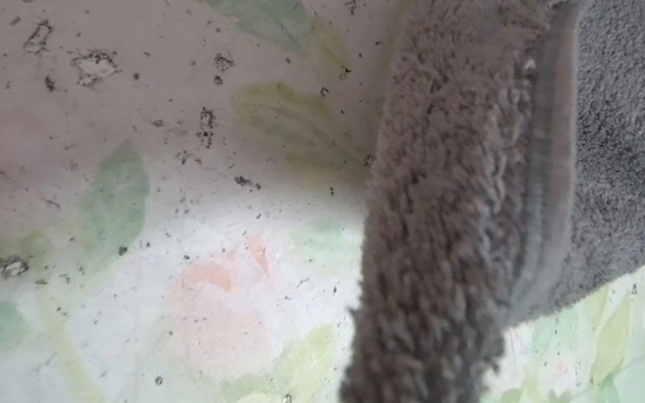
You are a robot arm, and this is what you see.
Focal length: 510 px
<question>Taking depth into account, what's the distance between the point at <307, 392> and the point at <309, 359>?</question>
<answer>1.1 centimeters.</answer>
<question>Can you measure the point at <212, 126> to the point at <6, 48>?
Options: 4.2 centimeters | 5.9 centimeters</question>
<answer>5.9 centimeters</answer>
<question>Which is closest to the camera between the point at <438, 345> and the point at <48, 86>?
Options: the point at <48, 86> | the point at <438, 345></question>
<answer>the point at <438, 345></answer>
<question>Compute the depth of the point at <212, 126> in camera coordinates.
Options: 80.2 centimeters | 38.0 centimeters | 18.0 centimeters</question>
<answer>18.0 centimeters</answer>
<question>Estimate, in the real 3D scene, the distance from the point at <48, 86> to the point at <438, 345>.
Options: 48.8 centimeters | 25.7 centimeters | 13.5 centimeters | 7.1 centimeters</question>
<answer>13.5 centimeters</answer>
<question>how far away is the point at <307, 392> from the camera in this shot
Options: 37.0 centimeters | 20.5 centimeters</question>
<answer>20.5 centimeters</answer>
<question>Which is nearer to the camera, would you say: the point at <6, 48> or the point at <218, 277>?
Options: the point at <6, 48> | the point at <218, 277></question>
<answer>the point at <6, 48></answer>
